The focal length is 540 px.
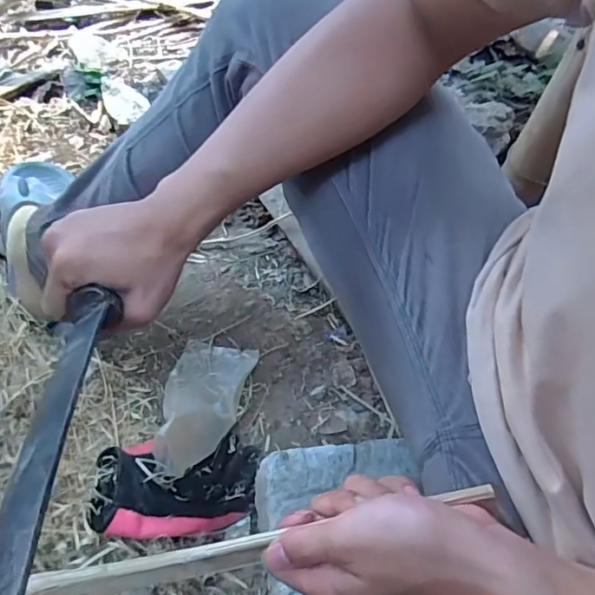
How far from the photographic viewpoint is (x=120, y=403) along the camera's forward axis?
615 millimetres

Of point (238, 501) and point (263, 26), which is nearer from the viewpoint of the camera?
point (263, 26)

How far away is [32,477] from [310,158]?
271mm

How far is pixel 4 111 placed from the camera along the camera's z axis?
0.868 metres

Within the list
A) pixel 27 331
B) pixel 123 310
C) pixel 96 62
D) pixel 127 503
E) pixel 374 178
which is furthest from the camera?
pixel 96 62

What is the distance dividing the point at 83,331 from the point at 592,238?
287 mm

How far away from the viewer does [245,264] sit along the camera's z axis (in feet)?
2.454

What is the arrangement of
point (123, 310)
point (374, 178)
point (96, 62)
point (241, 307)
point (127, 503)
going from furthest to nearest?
point (96, 62)
point (241, 307)
point (127, 503)
point (374, 178)
point (123, 310)

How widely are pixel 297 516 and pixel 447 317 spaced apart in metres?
0.169

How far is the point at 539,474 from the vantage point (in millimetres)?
299

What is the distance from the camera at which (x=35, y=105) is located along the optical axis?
2.926ft

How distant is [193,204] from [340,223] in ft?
0.400

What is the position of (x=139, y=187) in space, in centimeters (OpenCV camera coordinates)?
(-16.5, -11.4, 56.4)

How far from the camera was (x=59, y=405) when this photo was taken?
280mm

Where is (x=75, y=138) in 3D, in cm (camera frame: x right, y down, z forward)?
(-36.5, -26.1, 88.9)

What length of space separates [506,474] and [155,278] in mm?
262

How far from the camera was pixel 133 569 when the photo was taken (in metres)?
0.302

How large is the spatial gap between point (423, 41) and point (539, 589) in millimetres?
323

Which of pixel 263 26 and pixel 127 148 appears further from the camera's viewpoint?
pixel 127 148

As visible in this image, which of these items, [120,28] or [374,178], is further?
[120,28]

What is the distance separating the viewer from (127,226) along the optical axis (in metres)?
0.380

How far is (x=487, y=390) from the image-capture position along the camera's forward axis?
1.127ft

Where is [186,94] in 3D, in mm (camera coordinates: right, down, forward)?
(-103, -189, 503)
